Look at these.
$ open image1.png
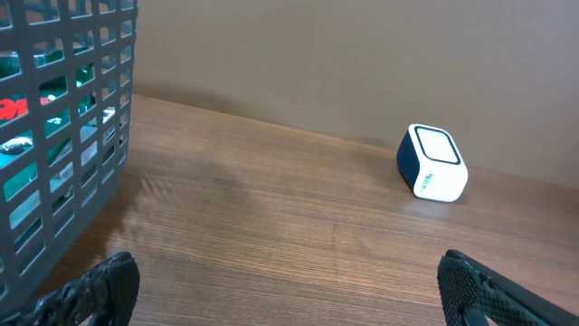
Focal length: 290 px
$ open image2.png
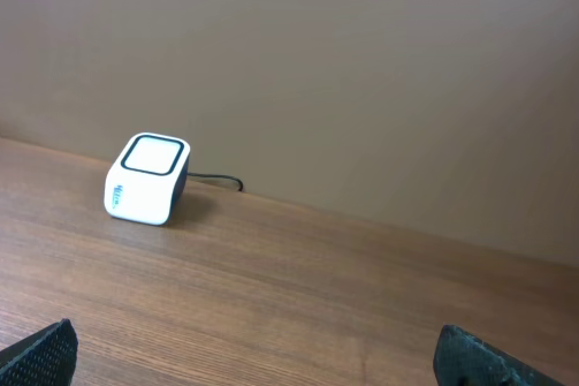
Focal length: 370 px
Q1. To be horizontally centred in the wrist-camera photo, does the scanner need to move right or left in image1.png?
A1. left

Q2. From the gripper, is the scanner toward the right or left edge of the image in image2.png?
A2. left

